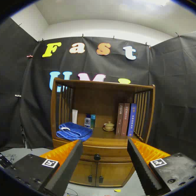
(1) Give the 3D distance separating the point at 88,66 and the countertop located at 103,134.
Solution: 0.996 m.
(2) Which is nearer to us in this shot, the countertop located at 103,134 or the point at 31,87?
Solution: The countertop located at 103,134.
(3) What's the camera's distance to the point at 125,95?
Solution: 0.791 m.
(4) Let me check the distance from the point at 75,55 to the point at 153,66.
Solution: 1.132 m.
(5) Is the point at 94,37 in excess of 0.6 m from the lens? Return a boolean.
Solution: True
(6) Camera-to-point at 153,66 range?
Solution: 1.153 m.
